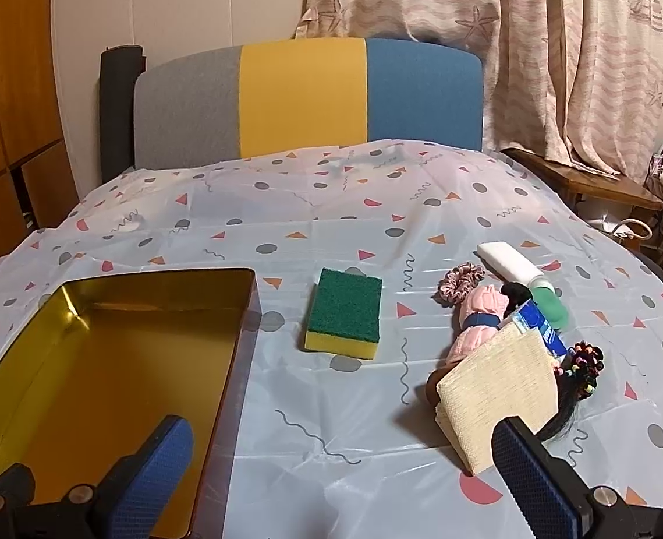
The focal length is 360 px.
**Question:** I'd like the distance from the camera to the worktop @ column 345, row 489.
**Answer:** 21.8 centimeters.

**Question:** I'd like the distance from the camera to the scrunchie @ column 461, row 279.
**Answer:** 43.1 centimeters.

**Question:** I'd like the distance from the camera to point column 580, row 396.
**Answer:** 26.6 centimeters.

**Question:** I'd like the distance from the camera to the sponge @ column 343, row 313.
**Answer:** 34.9 centimeters.

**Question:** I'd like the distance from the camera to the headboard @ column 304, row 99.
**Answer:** 97.9 centimeters.

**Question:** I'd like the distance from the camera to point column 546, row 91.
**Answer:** 94.9 centimeters.

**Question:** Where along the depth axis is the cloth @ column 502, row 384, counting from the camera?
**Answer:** 23.7 centimeters.

